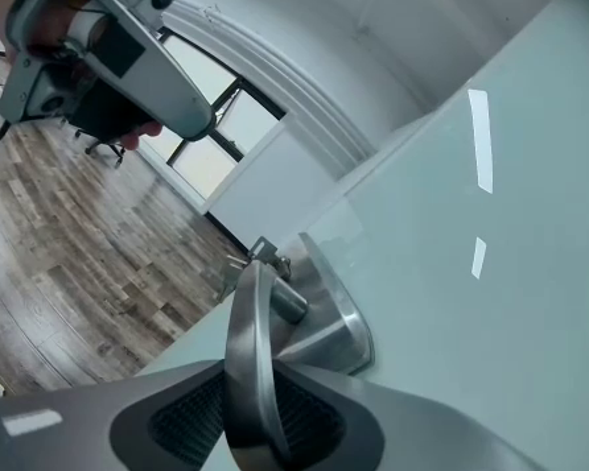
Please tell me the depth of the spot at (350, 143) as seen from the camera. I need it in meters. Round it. In this image, the depth of the spot at (350, 143) is roughly 2.18 meters.
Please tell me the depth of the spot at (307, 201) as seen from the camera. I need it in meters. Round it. In this image, the depth of the spot at (307, 201) is roughly 2.33 meters.
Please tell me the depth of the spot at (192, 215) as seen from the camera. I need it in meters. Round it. In this image, the depth of the spot at (192, 215) is roughly 2.16 meters.
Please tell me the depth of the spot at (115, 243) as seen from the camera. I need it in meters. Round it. In this image, the depth of the spot at (115, 243) is roughly 1.03 meters.
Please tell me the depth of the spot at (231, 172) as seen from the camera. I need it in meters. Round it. In this image, the depth of the spot at (231, 172) is roughly 2.30 meters.
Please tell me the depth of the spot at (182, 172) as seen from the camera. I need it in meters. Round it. In this image, the depth of the spot at (182, 172) is roughly 2.46 meters.
